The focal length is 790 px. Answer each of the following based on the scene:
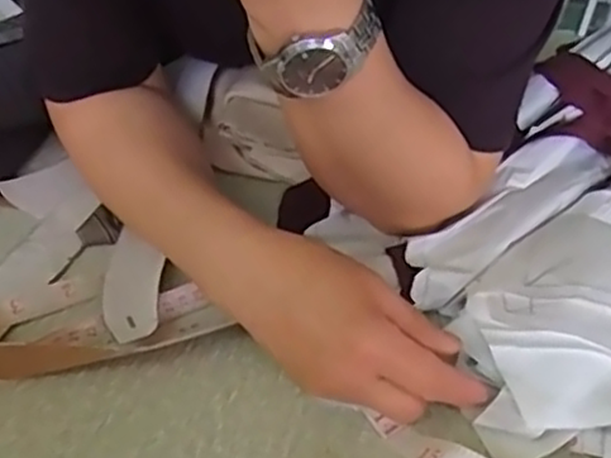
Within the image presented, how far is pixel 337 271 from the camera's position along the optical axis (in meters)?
0.410

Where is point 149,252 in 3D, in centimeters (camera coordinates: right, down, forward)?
(-9.9, 1.5, 50.0)

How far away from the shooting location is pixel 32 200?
0.551 meters

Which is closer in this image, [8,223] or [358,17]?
[358,17]

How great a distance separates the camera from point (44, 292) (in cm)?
47.5

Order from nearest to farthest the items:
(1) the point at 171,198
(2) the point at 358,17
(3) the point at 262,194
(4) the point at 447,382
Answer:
(2) the point at 358,17 < (4) the point at 447,382 < (1) the point at 171,198 < (3) the point at 262,194

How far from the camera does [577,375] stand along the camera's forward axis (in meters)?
0.426

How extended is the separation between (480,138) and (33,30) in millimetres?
314

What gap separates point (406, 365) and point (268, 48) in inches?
6.75

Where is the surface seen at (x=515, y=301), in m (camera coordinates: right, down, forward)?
(0.120, 0.041, 0.456)

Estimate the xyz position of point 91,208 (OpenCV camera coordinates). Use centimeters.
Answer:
(-14.8, -1.4, 53.9)

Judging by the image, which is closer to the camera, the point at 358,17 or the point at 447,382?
the point at 358,17

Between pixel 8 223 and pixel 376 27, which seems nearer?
pixel 376 27

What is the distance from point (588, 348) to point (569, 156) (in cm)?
15.9

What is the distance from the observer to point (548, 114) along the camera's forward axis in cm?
54.3

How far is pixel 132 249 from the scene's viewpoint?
0.507 meters

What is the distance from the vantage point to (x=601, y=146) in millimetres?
542

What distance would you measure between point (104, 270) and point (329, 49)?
0.221 m

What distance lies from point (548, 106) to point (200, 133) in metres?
0.255

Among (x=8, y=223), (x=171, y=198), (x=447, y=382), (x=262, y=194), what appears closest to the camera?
(x=447, y=382)

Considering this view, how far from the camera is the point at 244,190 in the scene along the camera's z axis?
59.0cm

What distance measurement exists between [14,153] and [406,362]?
0.329 metres

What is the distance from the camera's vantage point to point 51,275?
49.0 centimetres
